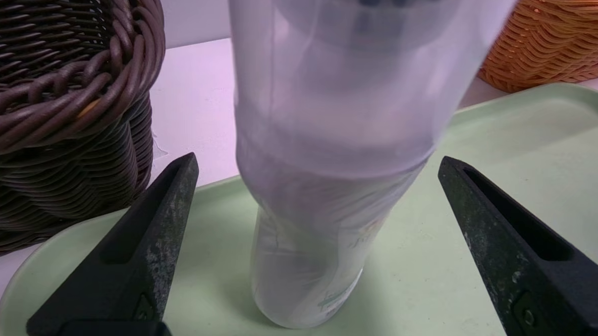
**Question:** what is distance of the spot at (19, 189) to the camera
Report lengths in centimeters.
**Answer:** Its depth is about 11 cm.

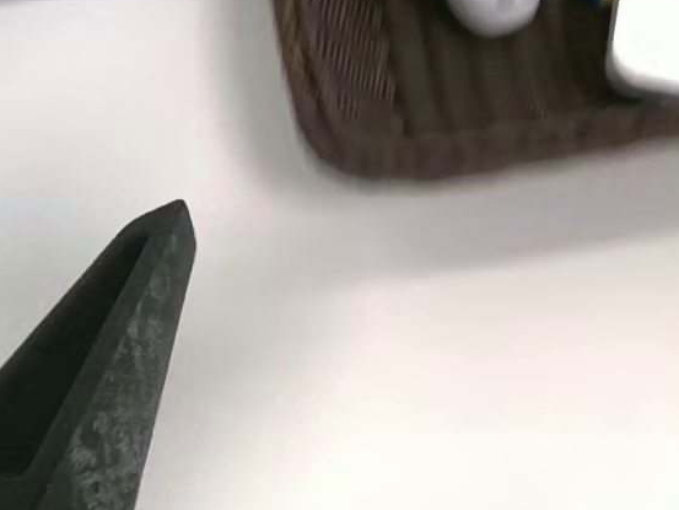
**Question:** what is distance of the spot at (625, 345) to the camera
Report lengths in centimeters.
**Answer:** Its depth is about 36 cm.

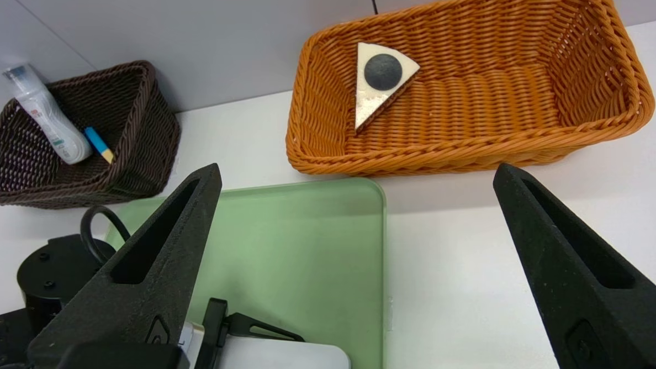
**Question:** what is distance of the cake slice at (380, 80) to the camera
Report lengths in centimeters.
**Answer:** Its depth is about 39 cm.

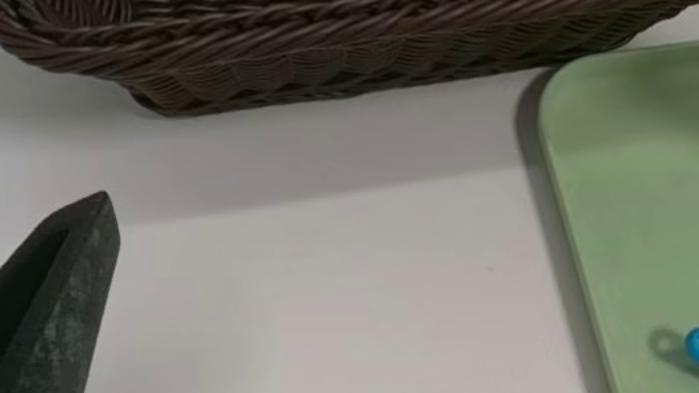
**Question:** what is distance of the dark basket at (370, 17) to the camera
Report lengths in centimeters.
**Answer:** Its depth is about 29 cm.

